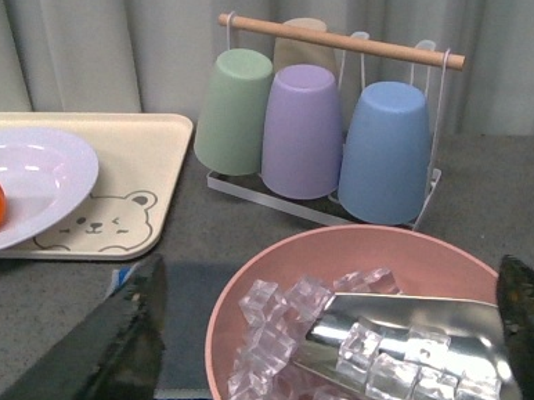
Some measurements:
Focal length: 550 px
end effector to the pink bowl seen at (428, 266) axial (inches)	9
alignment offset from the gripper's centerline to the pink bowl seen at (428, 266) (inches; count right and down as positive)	4, 8
